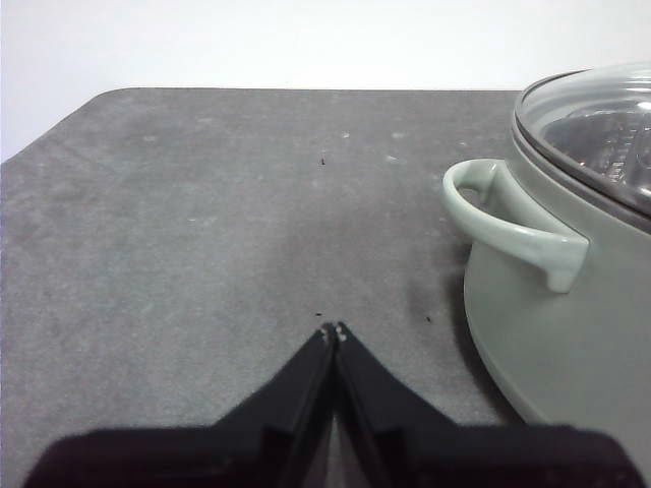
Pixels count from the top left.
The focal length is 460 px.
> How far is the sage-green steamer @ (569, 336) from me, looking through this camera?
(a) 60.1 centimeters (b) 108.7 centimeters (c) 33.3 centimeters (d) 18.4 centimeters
d
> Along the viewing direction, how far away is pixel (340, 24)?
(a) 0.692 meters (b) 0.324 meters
a
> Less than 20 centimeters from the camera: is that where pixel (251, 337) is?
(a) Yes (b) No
b
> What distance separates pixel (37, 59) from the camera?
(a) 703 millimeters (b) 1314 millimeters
a
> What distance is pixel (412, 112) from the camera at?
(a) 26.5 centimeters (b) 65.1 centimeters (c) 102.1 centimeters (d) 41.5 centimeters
b
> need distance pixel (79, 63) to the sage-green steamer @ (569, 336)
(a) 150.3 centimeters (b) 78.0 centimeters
b
